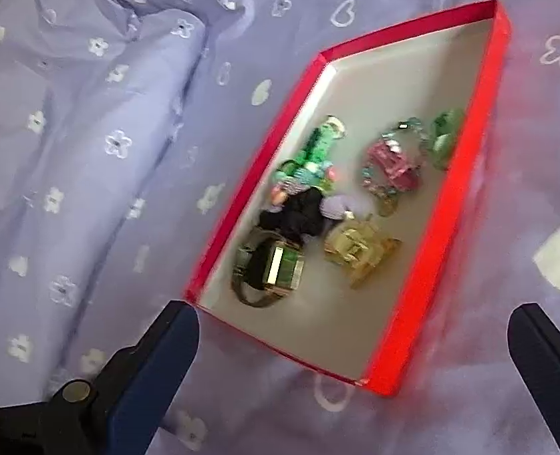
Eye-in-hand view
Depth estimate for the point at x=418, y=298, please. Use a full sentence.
Looking through the camera, the point at x=418, y=298 is about 7 inches away.
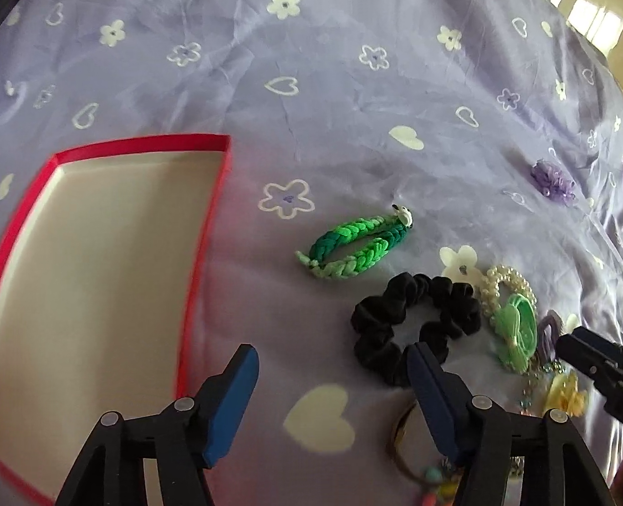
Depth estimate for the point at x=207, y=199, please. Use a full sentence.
Looking through the camera, the point at x=207, y=199 is about 8 inches away.
